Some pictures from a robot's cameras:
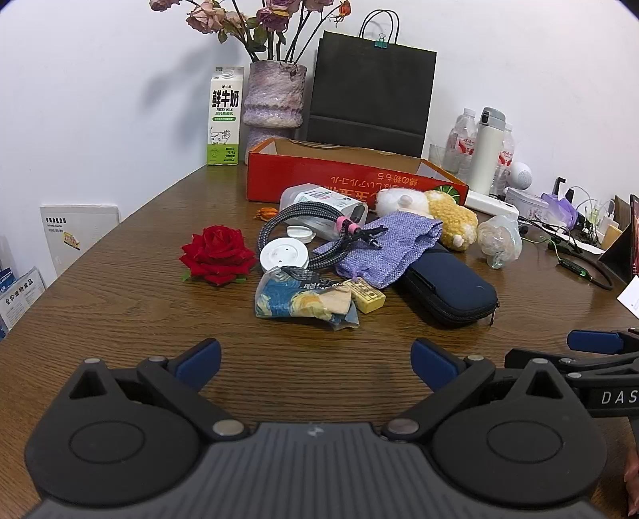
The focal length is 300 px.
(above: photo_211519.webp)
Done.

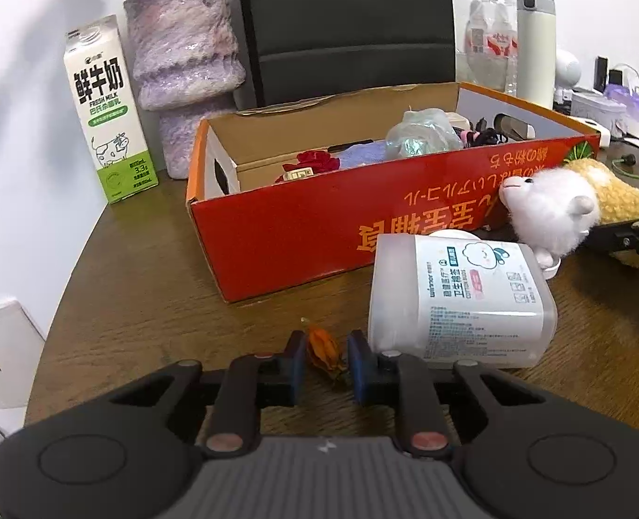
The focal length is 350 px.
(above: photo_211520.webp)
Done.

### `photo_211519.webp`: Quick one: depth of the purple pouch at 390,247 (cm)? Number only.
25.3

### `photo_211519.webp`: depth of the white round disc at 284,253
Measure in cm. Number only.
24.7

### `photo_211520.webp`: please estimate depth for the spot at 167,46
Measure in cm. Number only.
29.2

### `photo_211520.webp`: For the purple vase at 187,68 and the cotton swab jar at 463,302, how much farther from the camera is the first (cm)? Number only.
18.0

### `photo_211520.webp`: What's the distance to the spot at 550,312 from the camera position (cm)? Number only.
12.2

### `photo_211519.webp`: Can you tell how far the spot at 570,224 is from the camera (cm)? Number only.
55.3

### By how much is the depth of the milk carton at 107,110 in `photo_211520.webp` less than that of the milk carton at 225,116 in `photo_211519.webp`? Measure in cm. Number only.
24.7

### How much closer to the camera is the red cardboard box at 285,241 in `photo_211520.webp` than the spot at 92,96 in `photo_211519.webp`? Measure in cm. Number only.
39.9

